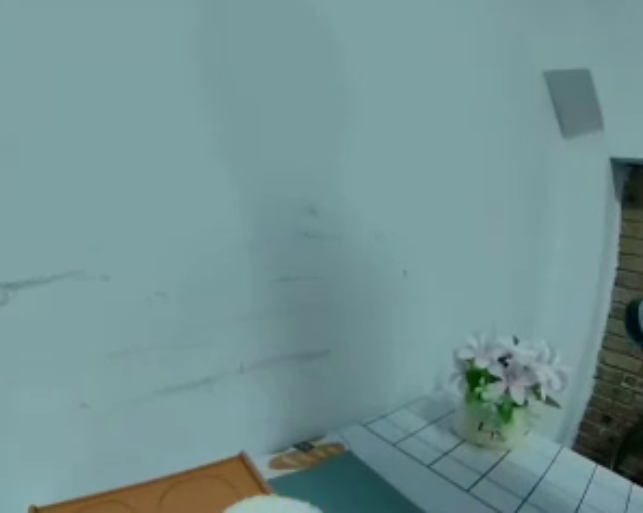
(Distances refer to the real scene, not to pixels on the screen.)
How far is it from the spot at pixel x=189, y=356 over to the spot at pixel x=267, y=288?
Answer: 13.5cm.
Quick one: depth of the spot at pixel x=191, y=462?
Answer: 36.0cm.
Identify the one closer to the camera: the spot at pixel x=267, y=288 or the spot at pixel x=135, y=390.
Answer: The spot at pixel x=135, y=390.
Who is nearer to the camera, the spot at pixel x=221, y=306 or the spot at pixel x=291, y=442?
Answer: The spot at pixel x=221, y=306.
Using depth, how far is the spot at pixel x=224, y=243 from the spot at pixel x=291, y=442?
Answer: 32.4cm.
How far away from the viewer does the spot at pixel x=189, y=356 sit?
Answer: 36.7cm.
Can you measure the spot at pixel x=135, y=390 to the spot at pixel x=221, y=306?
Answer: 15.1cm.
